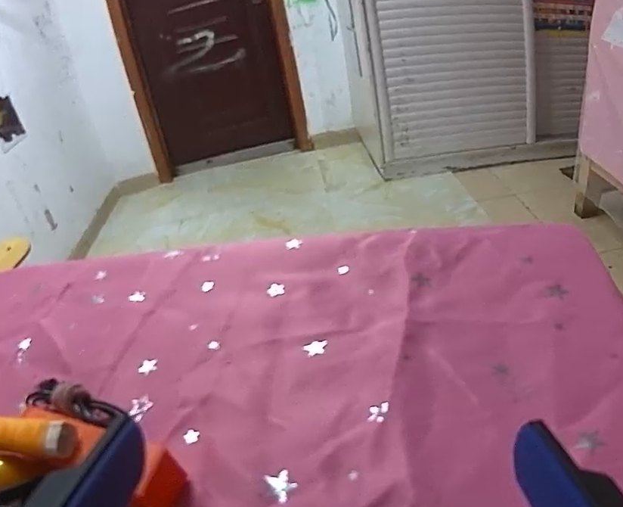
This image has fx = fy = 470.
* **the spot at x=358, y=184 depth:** 2.14 m
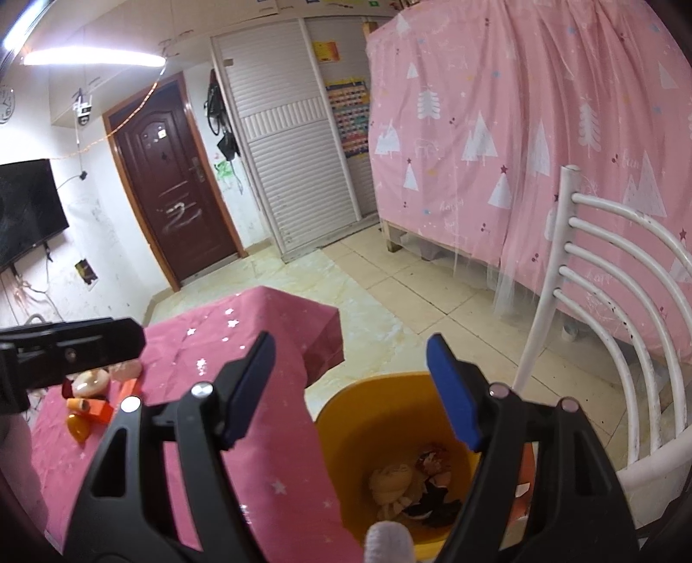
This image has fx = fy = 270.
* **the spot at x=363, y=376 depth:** 1.08 m
